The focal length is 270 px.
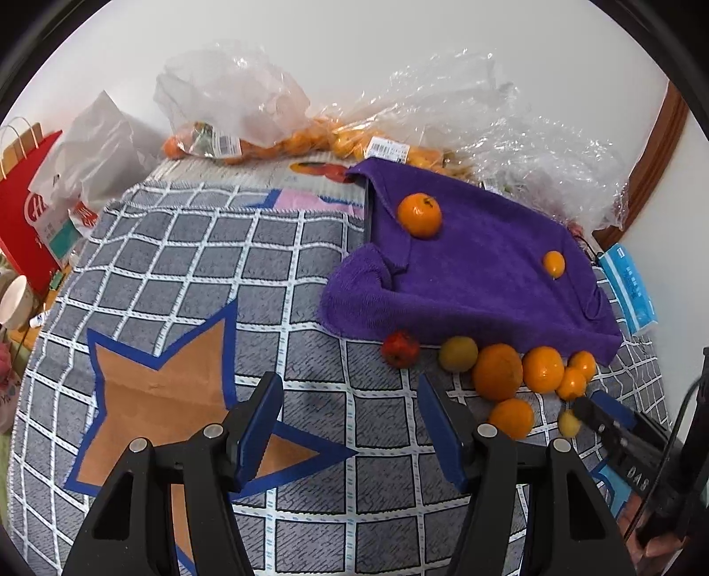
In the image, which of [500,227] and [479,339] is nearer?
[479,339]

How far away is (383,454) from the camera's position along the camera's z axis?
138 millimetres

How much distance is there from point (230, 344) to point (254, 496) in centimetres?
9.4

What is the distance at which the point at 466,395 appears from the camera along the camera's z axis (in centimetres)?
17.4

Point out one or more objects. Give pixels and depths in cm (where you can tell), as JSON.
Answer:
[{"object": "red fruit", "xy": [400, 349], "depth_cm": 16.6}, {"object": "cup", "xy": [16, 295]}, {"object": "yellow-green fruit", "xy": [459, 353], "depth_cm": 16.9}, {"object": "small orange fruit", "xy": [554, 264], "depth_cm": 25.7}, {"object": "red paper bag", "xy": [23, 192]}, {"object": "purple towel", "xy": [479, 284], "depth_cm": 23.5}]

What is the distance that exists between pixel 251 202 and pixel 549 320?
1.077 feet

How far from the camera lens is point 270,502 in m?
0.112

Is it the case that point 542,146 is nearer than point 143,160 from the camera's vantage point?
Yes

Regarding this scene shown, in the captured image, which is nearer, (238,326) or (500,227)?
(238,326)

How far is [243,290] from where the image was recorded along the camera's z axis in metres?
0.186

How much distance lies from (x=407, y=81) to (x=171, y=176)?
1.064 ft

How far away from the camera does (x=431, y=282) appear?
0.222m

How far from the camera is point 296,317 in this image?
0.582 ft

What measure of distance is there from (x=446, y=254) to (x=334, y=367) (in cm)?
16.0

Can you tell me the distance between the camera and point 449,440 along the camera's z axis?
74mm

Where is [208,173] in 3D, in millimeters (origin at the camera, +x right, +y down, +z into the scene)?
(-170, -161, 267)

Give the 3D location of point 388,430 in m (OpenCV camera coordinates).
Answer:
(0.023, 0.073, 0.148)

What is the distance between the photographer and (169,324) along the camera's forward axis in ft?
0.518
